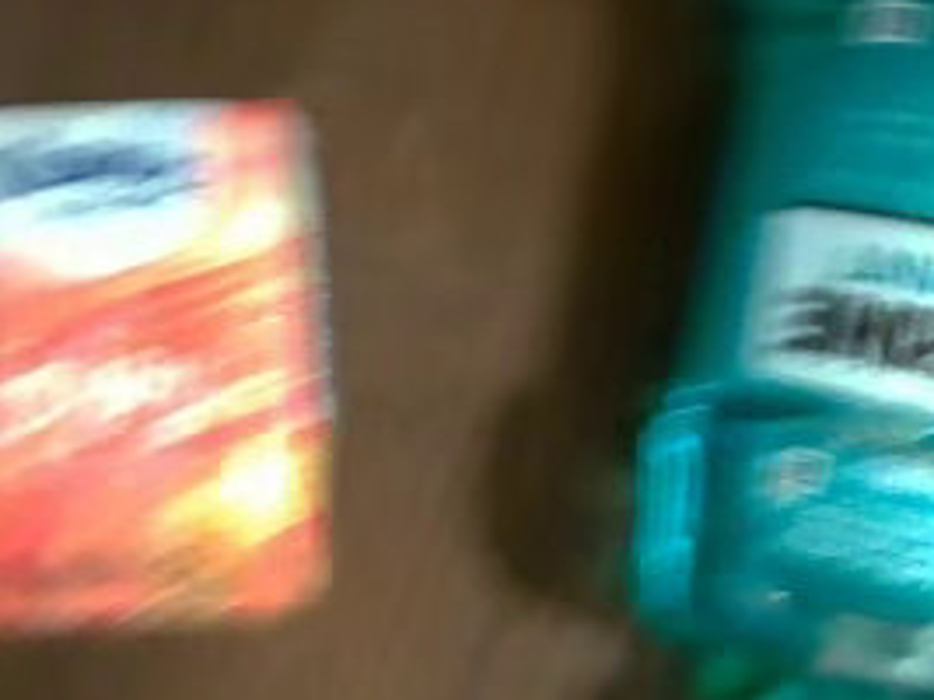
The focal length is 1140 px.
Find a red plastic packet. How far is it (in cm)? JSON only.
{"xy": [113, 215], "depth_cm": 16.6}
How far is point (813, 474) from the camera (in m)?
0.152
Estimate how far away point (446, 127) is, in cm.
19.2
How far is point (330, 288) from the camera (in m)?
0.191
